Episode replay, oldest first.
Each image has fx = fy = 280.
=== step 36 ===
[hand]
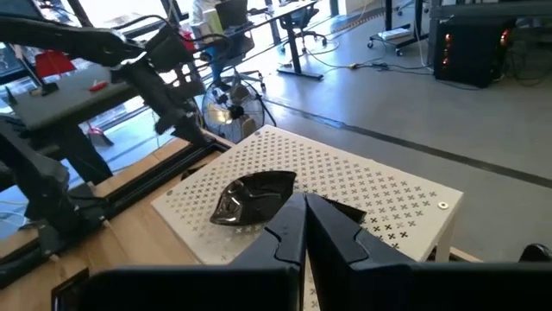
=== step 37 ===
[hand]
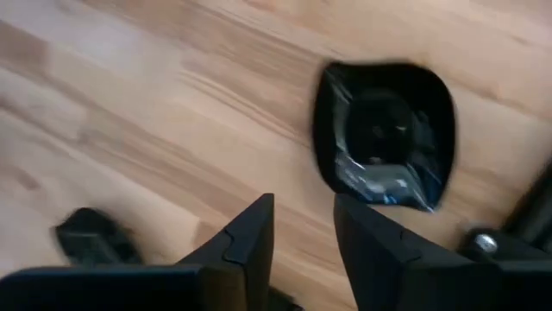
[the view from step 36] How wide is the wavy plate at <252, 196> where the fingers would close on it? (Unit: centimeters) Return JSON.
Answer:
{"value_cm": 8.8}
